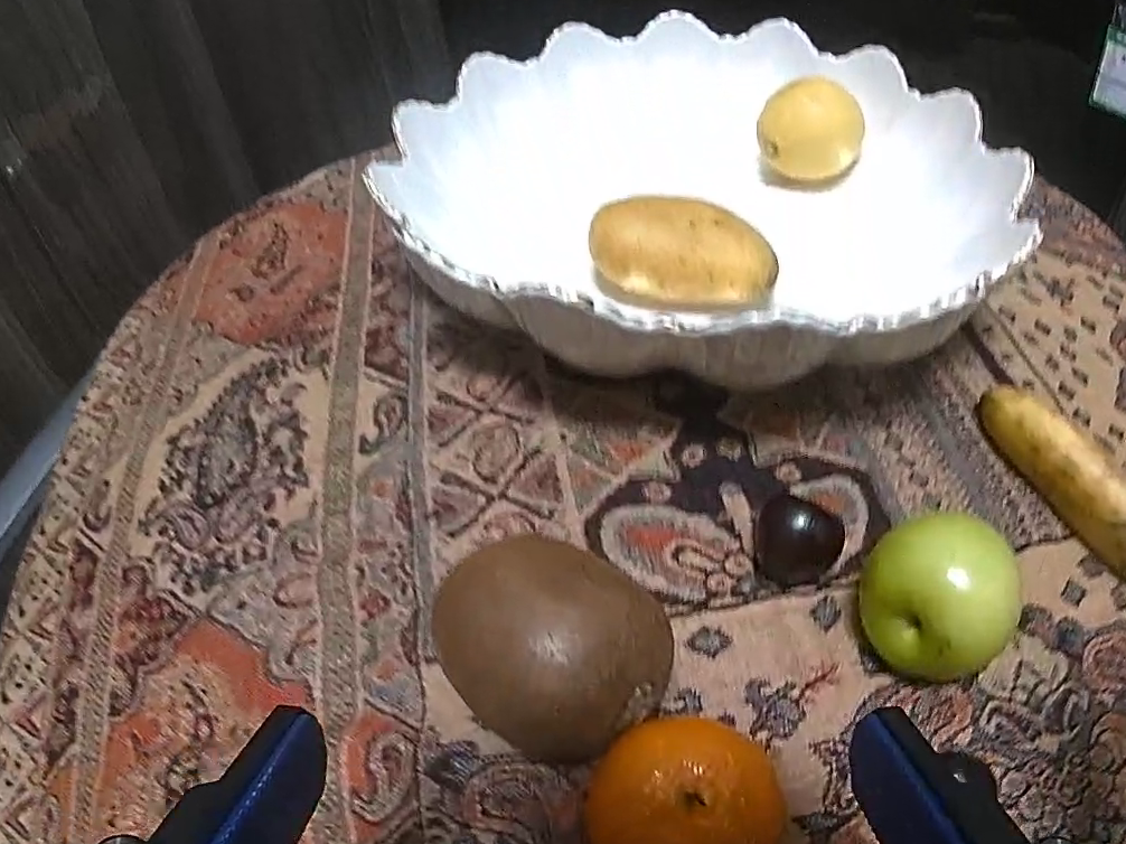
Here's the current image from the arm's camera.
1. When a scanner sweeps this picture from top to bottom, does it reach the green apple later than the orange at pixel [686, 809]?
no
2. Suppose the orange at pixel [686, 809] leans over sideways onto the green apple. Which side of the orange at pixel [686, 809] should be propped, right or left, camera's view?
right
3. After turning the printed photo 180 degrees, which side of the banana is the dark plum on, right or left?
right
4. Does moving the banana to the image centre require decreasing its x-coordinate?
yes
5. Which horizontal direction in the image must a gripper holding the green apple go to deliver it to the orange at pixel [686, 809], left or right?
left
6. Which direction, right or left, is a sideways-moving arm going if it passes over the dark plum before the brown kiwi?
left
